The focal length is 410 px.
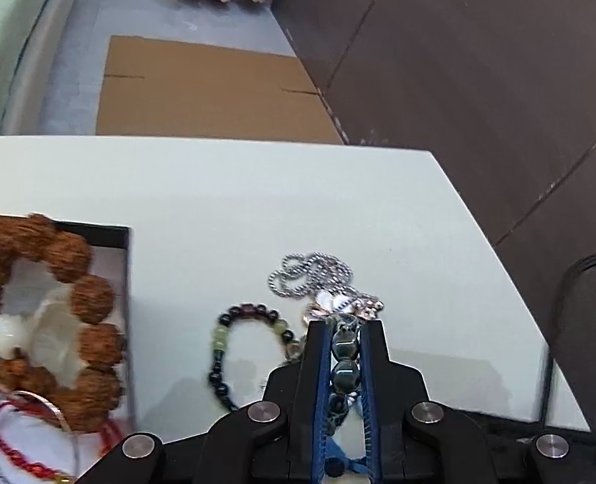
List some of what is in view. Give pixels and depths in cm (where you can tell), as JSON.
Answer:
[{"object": "counter", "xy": [206, 190], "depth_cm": 27.5}, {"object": "grey-green bead bracelet", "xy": [344, 365]}, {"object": "red cord bracelet", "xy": [28, 436]}, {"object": "brown seed bracelet", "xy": [48, 317]}]

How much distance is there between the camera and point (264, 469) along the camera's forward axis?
0.225 ft

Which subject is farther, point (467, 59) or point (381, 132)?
point (381, 132)

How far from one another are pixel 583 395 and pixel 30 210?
0.793m

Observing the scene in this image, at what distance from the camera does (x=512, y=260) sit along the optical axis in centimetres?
69.0

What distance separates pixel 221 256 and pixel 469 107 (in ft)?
2.305

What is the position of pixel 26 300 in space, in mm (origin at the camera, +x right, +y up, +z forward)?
(-113, -25, 140)

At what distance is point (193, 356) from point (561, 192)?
64.8 cm

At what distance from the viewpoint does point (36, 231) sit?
13.6 cm

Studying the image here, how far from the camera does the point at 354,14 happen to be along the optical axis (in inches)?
42.20

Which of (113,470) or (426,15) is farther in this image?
(426,15)

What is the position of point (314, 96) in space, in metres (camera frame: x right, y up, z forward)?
(0.048, 0.469, 1.262)

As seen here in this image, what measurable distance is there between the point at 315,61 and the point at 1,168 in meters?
1.224

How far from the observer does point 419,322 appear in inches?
10.73

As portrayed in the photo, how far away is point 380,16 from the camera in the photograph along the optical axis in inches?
38.15

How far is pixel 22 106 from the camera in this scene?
1.613 feet

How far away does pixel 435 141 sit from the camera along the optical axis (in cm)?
84.6

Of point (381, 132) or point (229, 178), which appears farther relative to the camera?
point (381, 132)
